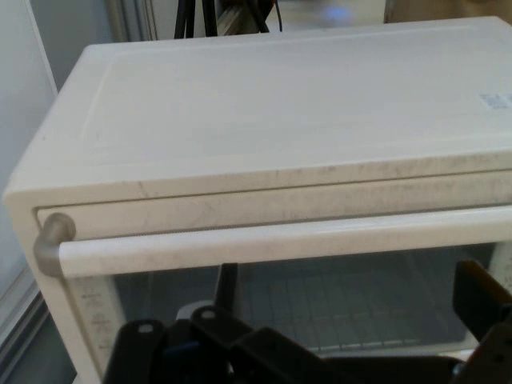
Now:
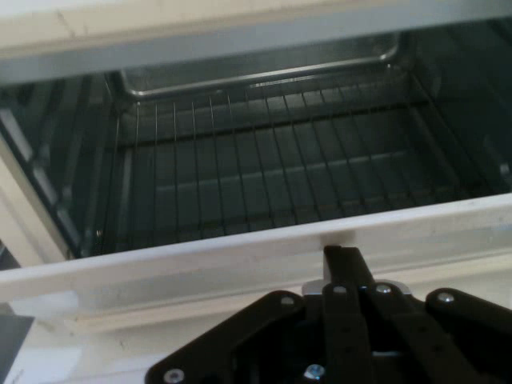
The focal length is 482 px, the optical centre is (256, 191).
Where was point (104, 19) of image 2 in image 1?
[169, 191]
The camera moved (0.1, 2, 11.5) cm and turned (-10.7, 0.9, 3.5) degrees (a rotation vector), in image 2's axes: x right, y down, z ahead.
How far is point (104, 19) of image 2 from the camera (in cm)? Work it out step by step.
Match in image 1: (169, 191)
Lens distortion: small
Without the rotation = (169, 191) rotated by (10.7, -0.9, -3.5) degrees = (157, 106)
Parallax in y = 106 - 19 = 87 px
Pixels from centre = 106 - 191 = -85 px
Depth = (focal length · move down - pixels from centre · move ahead) / parallax = (482 · 2 - (-85) · 11.5) / 87 = (964 - (-977.5)) / 87 = 1941.5 / 87 = 22.3 cm
